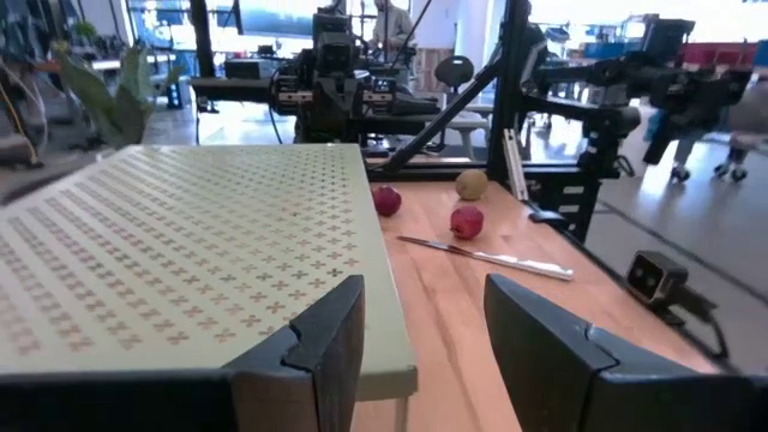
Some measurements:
how far forward must the claw go to be level with the green platform @ 179,252
8.2cm.
Compute the lateral displacement of the green platform @ 179,252 from the center of the fingertips.
Left: 11.6cm.
